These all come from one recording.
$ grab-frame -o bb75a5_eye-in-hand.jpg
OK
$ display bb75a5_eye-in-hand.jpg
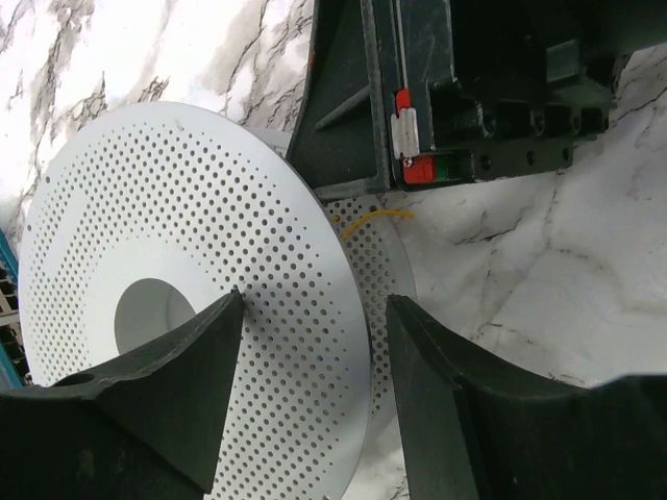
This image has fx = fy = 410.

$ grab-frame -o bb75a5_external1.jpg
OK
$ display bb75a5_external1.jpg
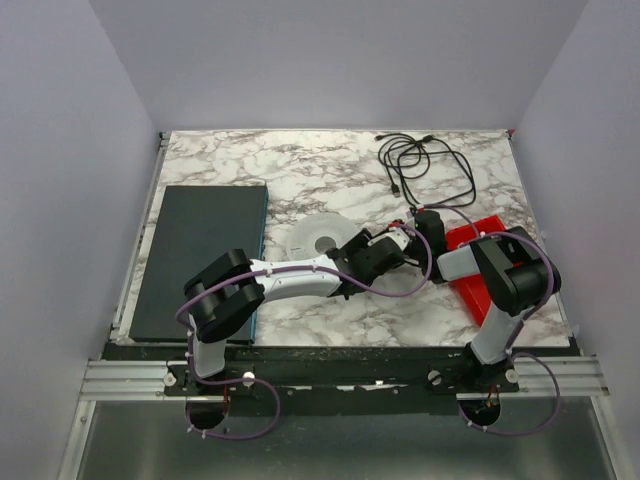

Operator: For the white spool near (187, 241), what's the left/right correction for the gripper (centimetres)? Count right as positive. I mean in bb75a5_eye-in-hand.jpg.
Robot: -5.2
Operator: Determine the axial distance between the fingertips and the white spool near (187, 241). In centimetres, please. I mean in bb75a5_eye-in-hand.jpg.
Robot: 2.6
